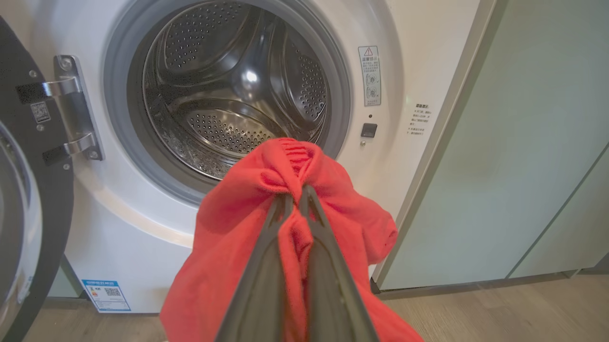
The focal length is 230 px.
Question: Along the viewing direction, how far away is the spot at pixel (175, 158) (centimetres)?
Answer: Around 41.1 cm

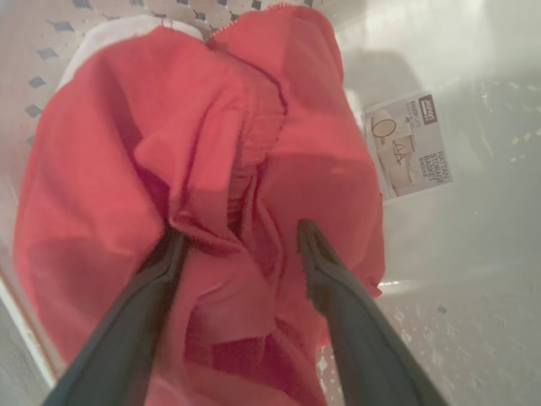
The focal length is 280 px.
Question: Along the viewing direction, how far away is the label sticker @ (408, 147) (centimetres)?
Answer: Around 18.1 cm

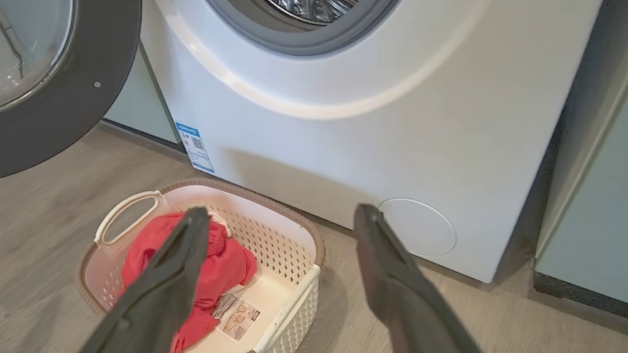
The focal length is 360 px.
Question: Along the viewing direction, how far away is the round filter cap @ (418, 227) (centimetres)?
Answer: Around 51.5 cm

